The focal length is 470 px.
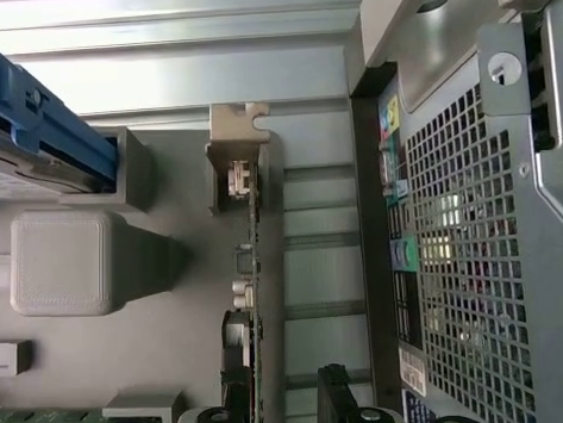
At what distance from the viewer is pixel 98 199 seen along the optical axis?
22.5 centimetres

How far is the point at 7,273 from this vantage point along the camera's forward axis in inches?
9.58

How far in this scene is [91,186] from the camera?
0.713 ft

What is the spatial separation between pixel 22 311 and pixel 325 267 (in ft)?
0.582

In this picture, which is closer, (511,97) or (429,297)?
(511,97)

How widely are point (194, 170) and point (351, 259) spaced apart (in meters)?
0.103

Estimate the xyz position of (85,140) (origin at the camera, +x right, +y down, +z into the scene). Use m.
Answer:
(-0.079, -0.029, 0.188)

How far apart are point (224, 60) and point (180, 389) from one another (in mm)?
192

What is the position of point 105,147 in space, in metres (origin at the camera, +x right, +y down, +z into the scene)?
(-0.080, -0.029, 0.212)

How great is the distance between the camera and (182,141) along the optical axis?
10.62 inches

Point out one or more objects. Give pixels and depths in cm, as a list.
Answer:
- gpu [252,260]: 18.4 cm

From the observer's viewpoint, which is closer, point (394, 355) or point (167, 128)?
point (394, 355)

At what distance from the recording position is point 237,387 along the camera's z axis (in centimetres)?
12.6

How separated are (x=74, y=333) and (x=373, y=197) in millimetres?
182

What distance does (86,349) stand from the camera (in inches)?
9.98

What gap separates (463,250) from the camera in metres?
0.168

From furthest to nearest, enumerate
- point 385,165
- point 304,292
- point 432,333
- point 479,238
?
point 304,292 → point 385,165 → point 432,333 → point 479,238

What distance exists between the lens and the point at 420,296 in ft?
0.704
